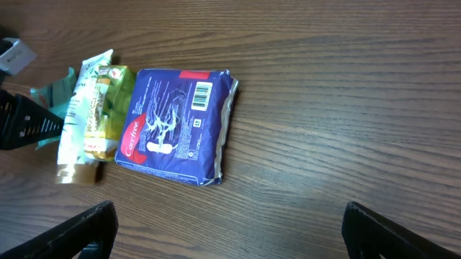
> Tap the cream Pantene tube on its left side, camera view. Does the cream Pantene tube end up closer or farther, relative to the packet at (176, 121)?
closer
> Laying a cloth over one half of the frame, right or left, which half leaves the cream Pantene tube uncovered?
right
